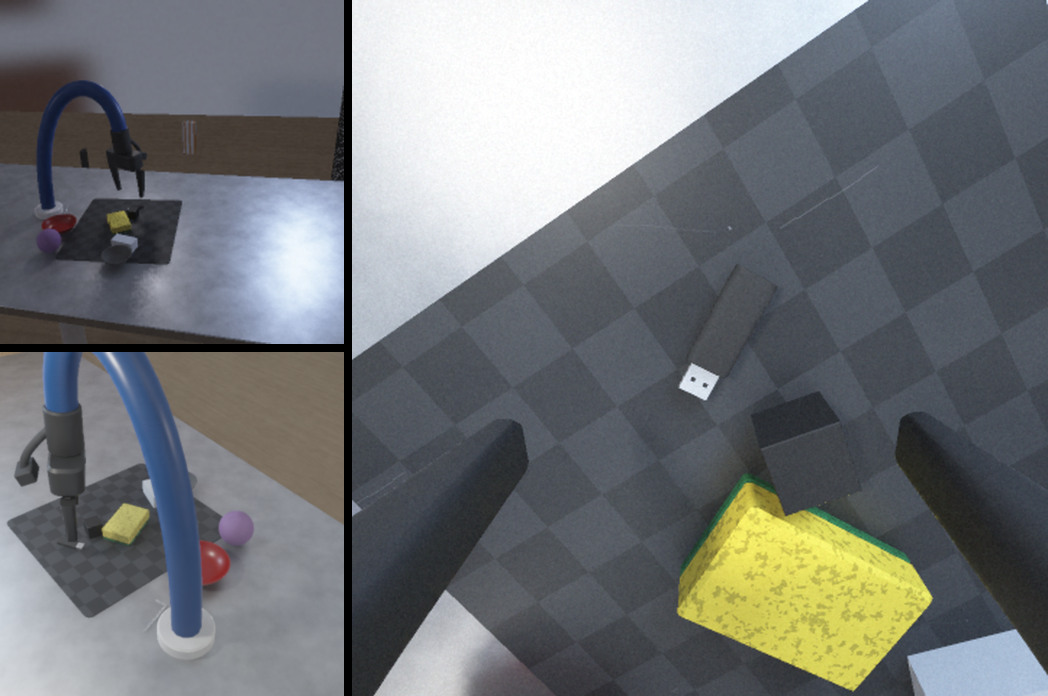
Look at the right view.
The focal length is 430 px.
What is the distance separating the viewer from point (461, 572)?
0.654 feet

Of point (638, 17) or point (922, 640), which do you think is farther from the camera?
point (922, 640)

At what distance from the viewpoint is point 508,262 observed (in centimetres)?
16.2

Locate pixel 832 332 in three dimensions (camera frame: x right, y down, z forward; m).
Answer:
(0.053, -0.006, 0.169)

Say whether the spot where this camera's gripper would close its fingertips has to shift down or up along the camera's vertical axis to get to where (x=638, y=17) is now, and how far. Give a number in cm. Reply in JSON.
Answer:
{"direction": "up", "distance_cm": 13.3}

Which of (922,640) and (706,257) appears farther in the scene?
(922,640)

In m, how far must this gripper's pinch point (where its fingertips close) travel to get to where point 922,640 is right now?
0.192

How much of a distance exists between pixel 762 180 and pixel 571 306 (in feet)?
0.279

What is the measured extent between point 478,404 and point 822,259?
14.7 centimetres

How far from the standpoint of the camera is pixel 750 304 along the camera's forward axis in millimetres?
156

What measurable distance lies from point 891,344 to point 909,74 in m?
0.096

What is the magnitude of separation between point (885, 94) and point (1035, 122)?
56 millimetres

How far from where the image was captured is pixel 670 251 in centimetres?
16.1

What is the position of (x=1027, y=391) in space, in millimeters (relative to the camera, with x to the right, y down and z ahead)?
(138, 18, 175)

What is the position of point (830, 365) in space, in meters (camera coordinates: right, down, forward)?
(0.053, 0.007, 0.172)

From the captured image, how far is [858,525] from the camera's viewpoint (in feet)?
0.633

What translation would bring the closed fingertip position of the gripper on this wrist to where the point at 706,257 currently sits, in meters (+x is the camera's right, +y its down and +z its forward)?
(-0.001, -0.058, 0.049)

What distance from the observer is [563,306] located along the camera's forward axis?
0.546 ft

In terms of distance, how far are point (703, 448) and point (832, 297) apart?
0.082 meters

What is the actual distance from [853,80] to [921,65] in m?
0.024

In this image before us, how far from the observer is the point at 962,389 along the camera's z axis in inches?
6.88

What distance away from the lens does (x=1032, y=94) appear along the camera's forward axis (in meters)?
0.145

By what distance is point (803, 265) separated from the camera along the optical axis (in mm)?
162
